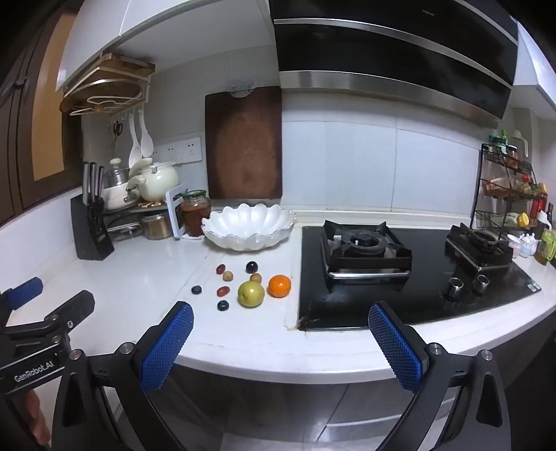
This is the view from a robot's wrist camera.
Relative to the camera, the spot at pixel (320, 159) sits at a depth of 69 centimeters.
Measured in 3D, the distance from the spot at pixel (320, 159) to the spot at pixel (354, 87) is 28 centimeters.
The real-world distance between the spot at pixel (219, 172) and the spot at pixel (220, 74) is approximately 38 centimeters.
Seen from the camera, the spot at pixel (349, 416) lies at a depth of 36 centimeters.
